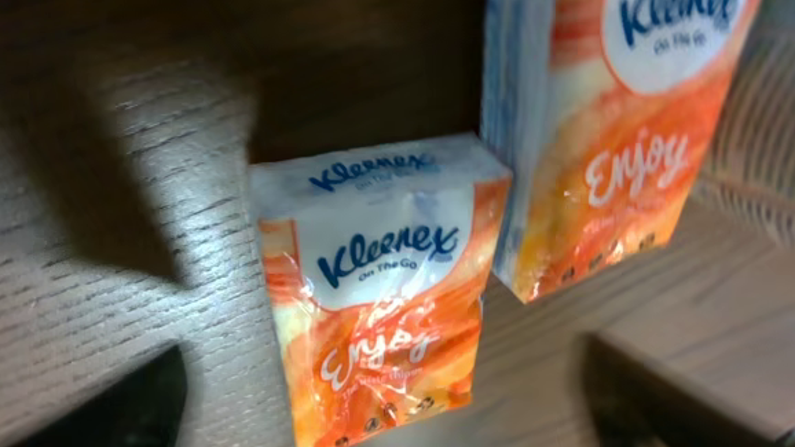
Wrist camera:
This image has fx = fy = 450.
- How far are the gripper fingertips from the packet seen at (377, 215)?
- 38 mm
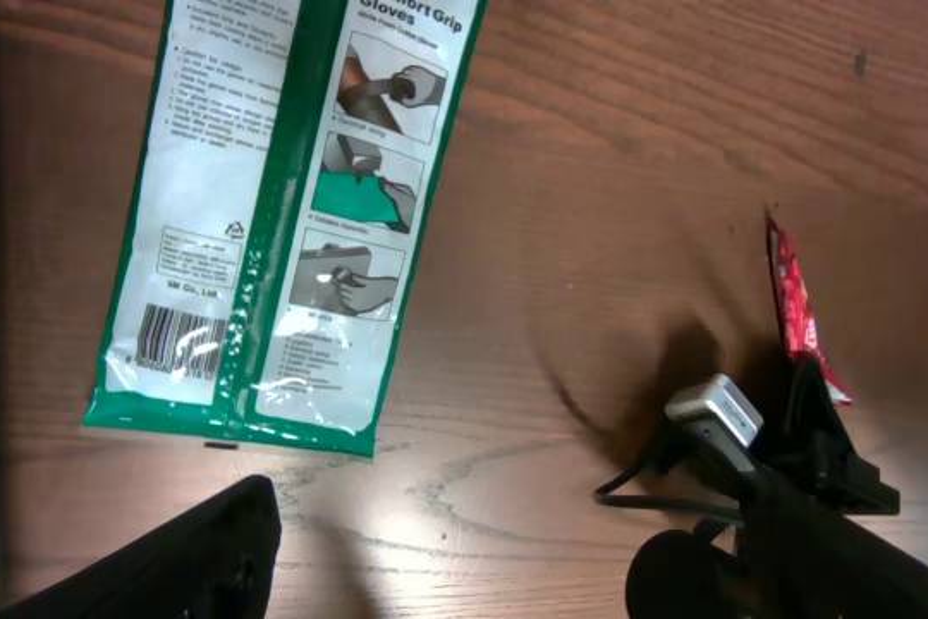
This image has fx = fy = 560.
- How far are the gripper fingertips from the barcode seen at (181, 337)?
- 232 mm
